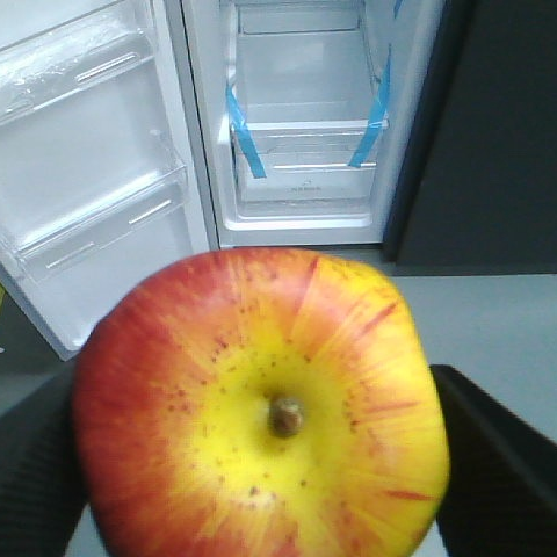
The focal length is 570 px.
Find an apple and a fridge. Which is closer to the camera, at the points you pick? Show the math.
Apple: at (258, 414), depth ≈ 9.8 cm
Fridge: at (100, 142), depth ≈ 81.0 cm
Compare the depths: 9.8 < 81.0
Closer to the camera: apple
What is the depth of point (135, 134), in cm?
83.6
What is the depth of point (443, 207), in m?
1.08
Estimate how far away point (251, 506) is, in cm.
9.1
